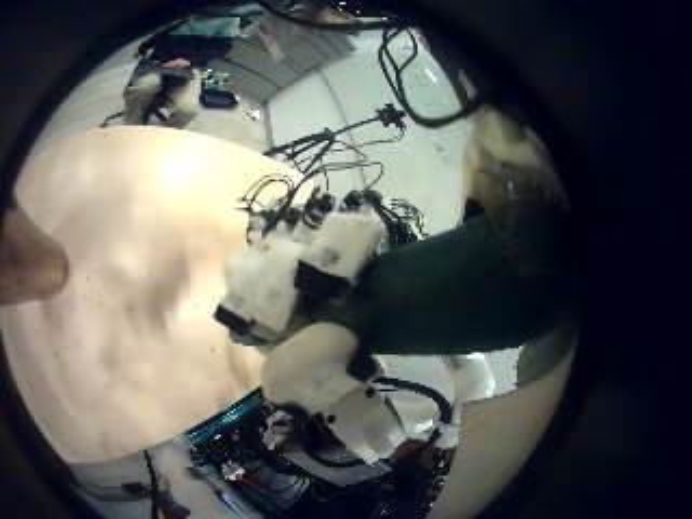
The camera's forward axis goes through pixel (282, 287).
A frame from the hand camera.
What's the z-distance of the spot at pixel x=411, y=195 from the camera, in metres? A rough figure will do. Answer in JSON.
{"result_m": 0.74}
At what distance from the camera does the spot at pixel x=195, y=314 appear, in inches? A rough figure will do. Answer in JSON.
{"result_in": 13}
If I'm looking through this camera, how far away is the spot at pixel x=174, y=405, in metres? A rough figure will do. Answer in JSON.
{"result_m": 0.27}
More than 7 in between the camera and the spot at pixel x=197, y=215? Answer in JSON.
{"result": true}
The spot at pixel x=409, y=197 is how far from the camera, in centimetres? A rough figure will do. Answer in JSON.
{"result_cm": 75}
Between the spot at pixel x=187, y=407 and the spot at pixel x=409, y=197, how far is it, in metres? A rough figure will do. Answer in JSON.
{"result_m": 1.38}
